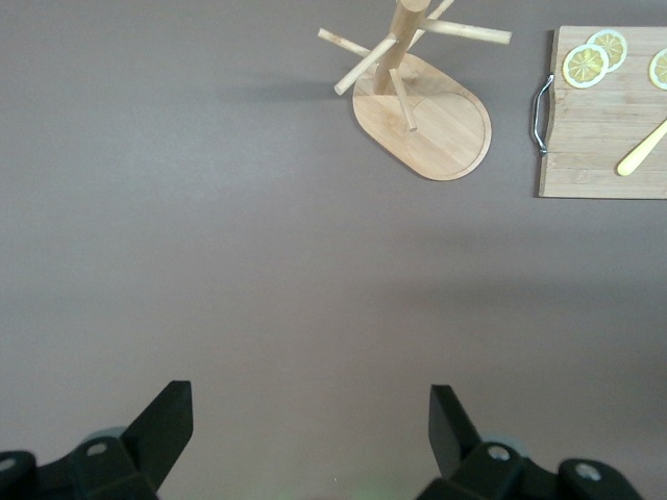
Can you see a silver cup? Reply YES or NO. NO
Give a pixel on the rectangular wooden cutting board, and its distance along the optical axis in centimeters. (602, 126), 58.5cm
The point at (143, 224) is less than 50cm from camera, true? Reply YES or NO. NO
